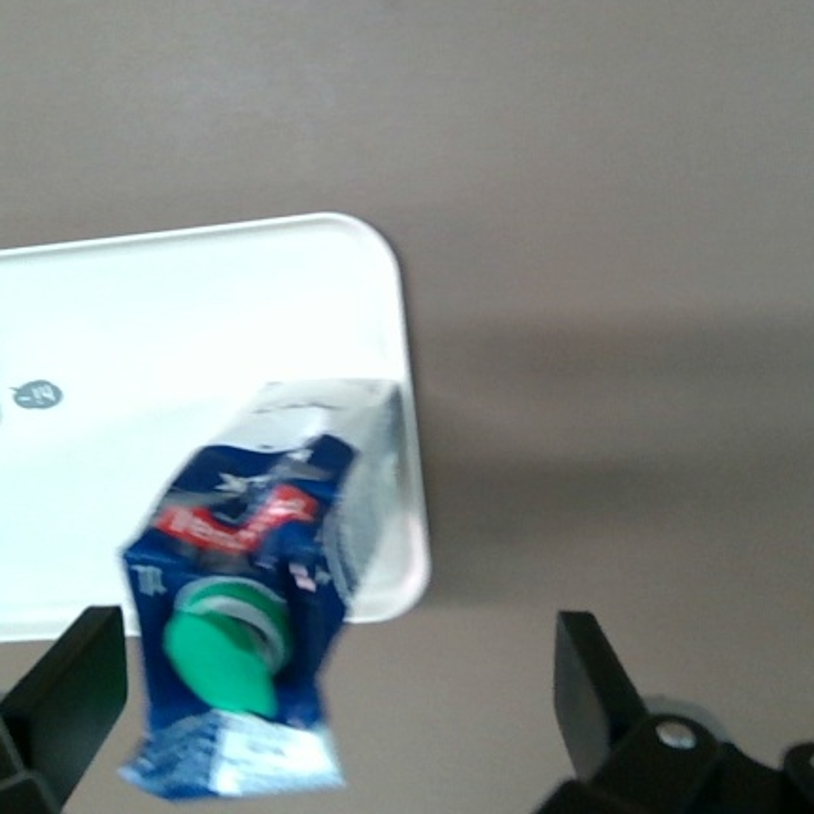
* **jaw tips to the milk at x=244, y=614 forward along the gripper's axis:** 2.6 centimetres.
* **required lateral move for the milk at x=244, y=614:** Left.
